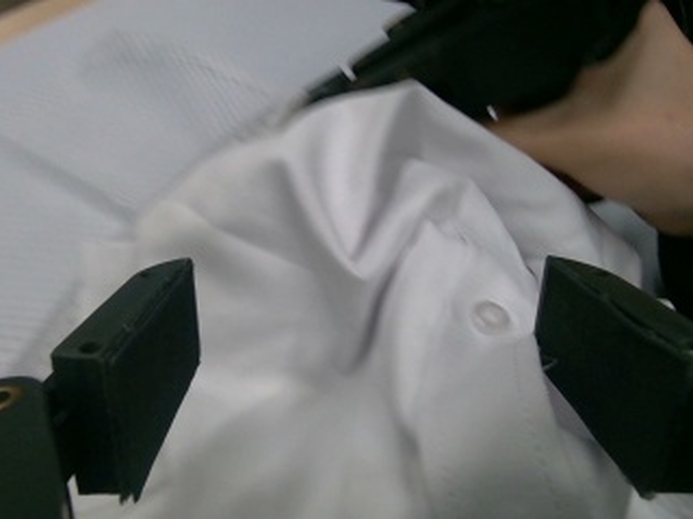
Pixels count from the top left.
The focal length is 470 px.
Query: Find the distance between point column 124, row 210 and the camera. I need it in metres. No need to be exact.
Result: Point column 124, row 210 sits about 0.26 metres away.
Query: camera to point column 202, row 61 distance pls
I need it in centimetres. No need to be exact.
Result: 36 centimetres, roughly.
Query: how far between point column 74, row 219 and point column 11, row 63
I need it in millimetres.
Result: Looks like 199 millimetres.
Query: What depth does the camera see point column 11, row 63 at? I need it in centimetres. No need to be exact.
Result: Depth: 35 centimetres.
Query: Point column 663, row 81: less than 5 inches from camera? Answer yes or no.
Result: No.
